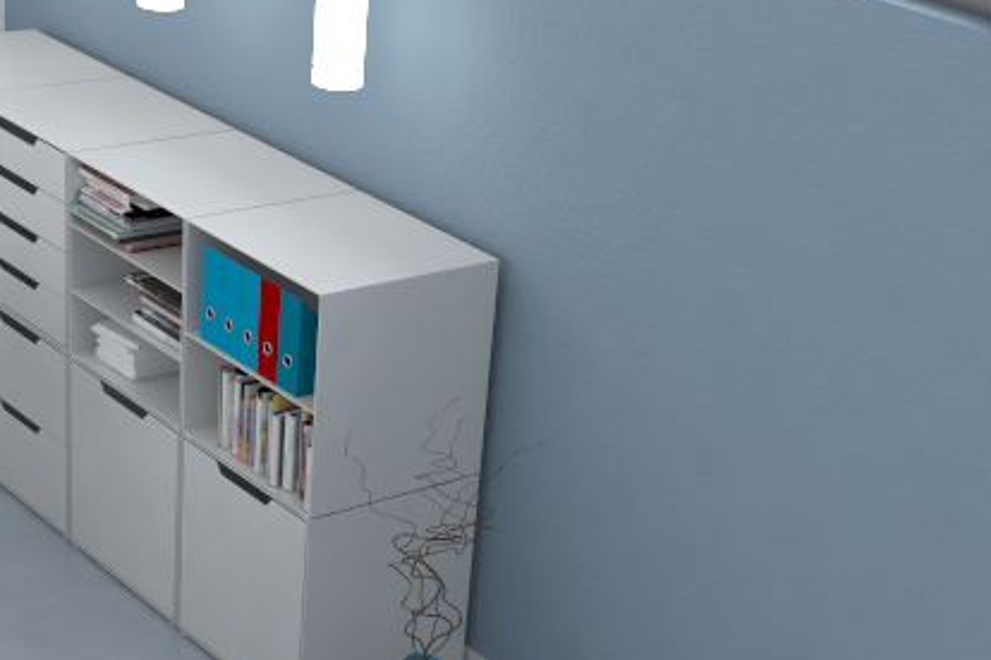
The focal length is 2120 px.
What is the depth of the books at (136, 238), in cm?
560.1
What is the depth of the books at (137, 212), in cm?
557.1
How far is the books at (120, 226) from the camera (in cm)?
559.0
